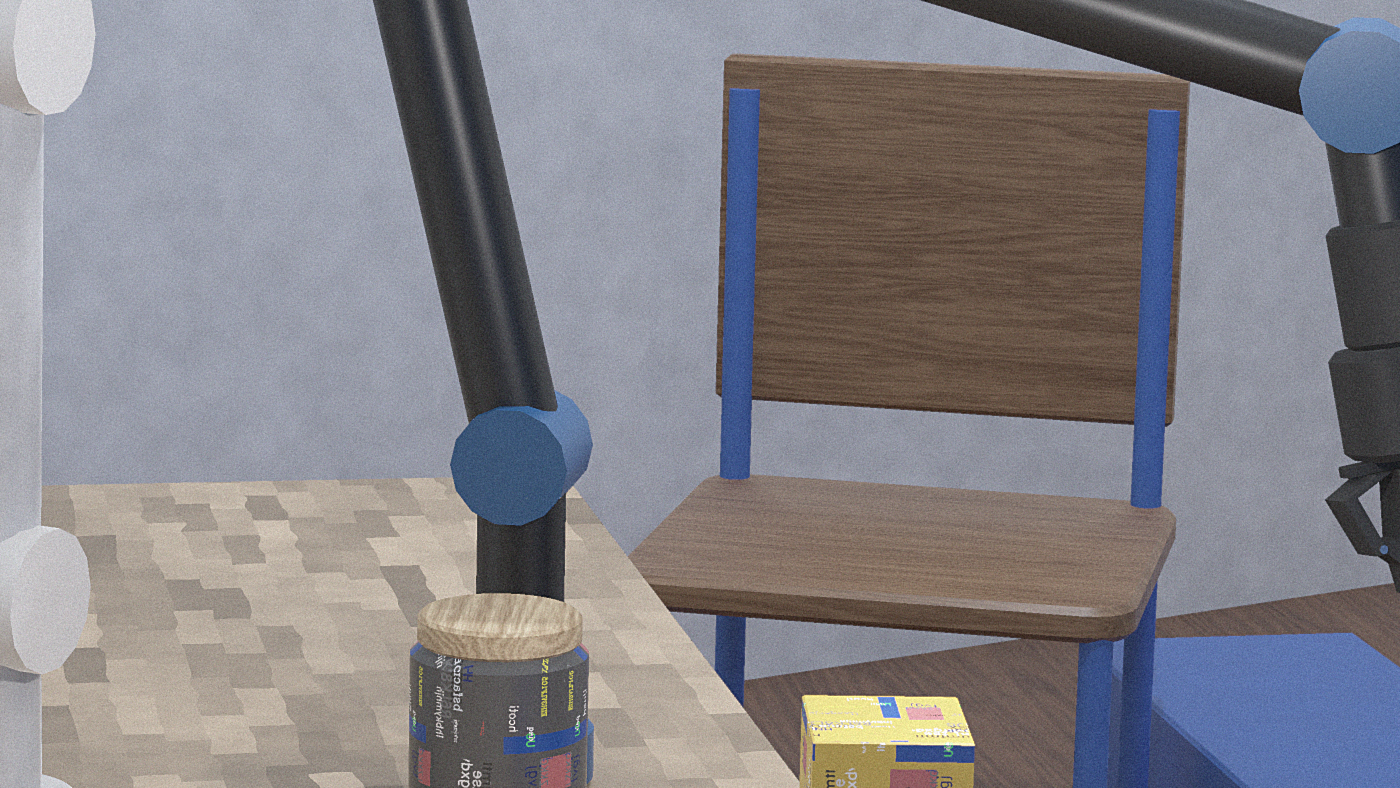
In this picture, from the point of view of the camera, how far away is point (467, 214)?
7.010 ft

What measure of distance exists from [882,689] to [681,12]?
833 mm

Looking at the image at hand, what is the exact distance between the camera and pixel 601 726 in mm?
2325

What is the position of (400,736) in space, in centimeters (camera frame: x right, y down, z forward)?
(-16.8, 19.3, 229.5)

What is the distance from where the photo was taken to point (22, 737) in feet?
6.65

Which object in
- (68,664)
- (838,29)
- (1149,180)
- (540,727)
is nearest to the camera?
(540,727)

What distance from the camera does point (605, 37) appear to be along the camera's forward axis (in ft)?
14.91

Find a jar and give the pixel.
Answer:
(498, 694)

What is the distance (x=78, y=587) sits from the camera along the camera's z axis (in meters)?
2.04

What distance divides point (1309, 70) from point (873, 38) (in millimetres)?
2704

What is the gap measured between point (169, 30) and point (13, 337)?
90.72 inches

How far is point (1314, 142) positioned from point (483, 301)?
314.6 centimetres

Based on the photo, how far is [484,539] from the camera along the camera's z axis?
2.17 metres

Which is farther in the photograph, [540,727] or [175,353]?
[175,353]

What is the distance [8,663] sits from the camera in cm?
200.2

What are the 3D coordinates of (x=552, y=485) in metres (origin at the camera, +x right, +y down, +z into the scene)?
(-0.078, 0.048, 2.145)

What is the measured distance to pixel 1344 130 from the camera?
2.06 m

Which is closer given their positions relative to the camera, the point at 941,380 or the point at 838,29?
the point at 941,380
